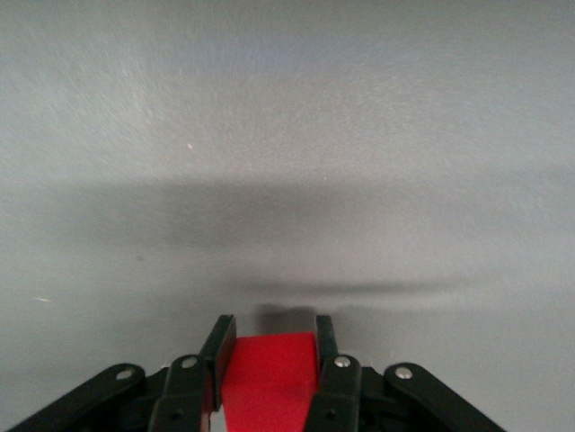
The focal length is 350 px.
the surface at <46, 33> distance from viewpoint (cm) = 15.2
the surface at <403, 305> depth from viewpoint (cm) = 16.9
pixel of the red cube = <268, 372>
